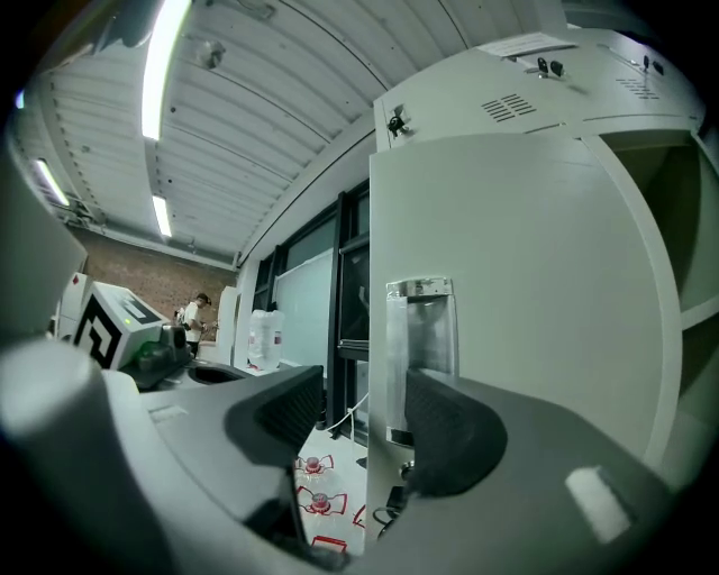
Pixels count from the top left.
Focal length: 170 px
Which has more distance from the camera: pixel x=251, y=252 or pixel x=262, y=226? It would be pixel x=251, y=252.
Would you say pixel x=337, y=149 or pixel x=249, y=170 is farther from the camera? Pixel x=249, y=170.
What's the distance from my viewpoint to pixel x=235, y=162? Its depth is about 1.39 meters.
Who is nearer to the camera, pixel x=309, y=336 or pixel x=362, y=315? Pixel x=362, y=315 is closer.
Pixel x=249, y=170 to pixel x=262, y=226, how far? Roughly 1.13 meters.
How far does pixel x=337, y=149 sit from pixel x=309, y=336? roughly 1.86 meters
